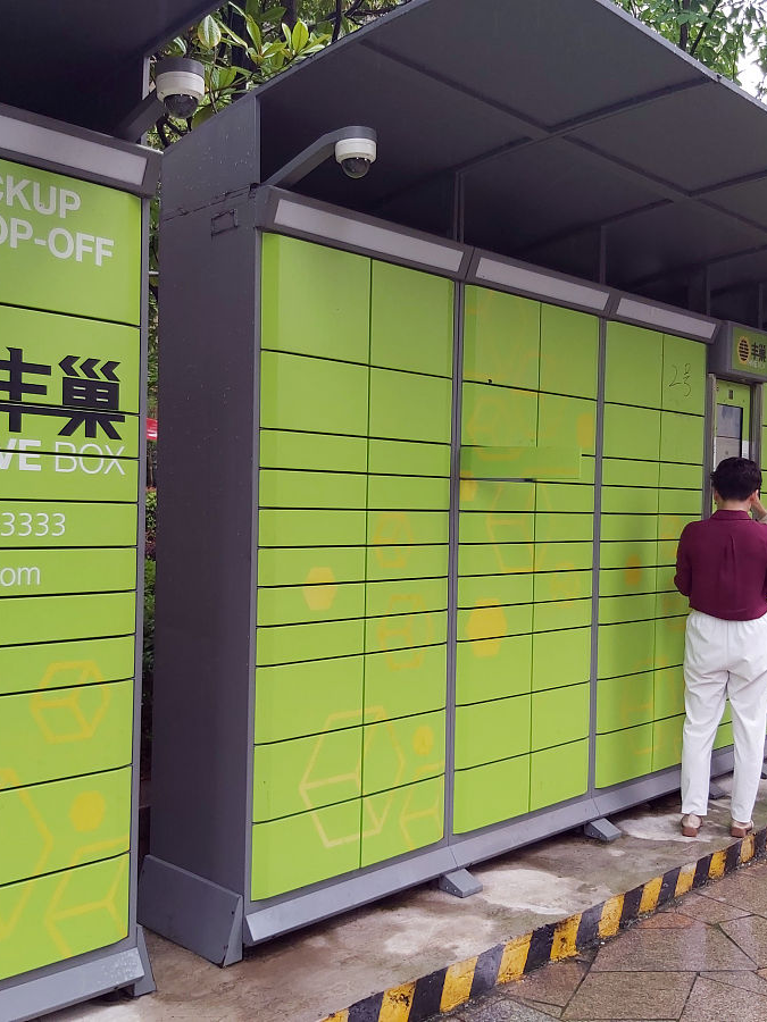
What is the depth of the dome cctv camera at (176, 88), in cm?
239.7
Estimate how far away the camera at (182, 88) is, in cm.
239.7
